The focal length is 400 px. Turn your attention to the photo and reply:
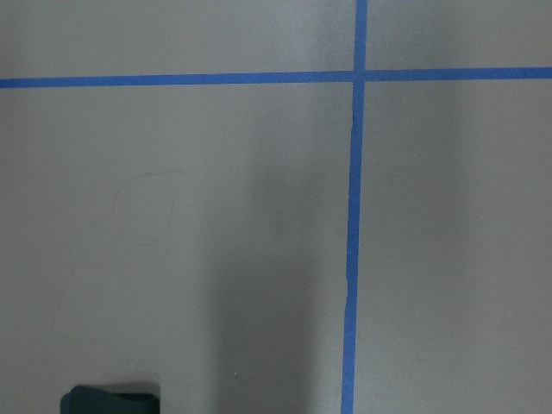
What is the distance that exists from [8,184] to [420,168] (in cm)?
40.3

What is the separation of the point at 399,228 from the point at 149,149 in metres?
0.243

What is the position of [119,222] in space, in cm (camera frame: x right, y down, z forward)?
(-15.1, 1.7, 38.3)

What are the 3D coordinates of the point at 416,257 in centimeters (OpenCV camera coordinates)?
(11.8, 4.4, 33.7)

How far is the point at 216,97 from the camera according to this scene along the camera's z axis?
0.376 metres

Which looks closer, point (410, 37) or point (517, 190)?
point (517, 190)

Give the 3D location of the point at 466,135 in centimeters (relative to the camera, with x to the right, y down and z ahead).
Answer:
(16.1, -5.9, 33.8)

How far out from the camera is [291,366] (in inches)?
13.63

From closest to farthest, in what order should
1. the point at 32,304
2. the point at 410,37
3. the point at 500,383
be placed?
the point at 500,383 < the point at 410,37 < the point at 32,304

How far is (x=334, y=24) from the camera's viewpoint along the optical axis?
363mm

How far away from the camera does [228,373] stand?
13.96 inches

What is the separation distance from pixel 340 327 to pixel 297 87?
0.217 metres

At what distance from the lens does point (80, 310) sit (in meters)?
0.382

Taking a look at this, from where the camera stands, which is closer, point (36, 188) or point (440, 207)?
point (440, 207)

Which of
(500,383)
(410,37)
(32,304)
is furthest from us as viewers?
(32,304)

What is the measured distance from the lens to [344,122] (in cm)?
35.5

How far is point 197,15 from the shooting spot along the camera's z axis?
38.5cm

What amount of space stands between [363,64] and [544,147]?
166mm

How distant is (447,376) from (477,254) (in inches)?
4.05

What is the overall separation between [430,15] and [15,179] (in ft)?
1.408

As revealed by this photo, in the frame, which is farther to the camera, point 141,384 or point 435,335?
point 141,384

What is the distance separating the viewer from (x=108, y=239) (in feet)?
1.257

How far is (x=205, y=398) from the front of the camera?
35.6 cm
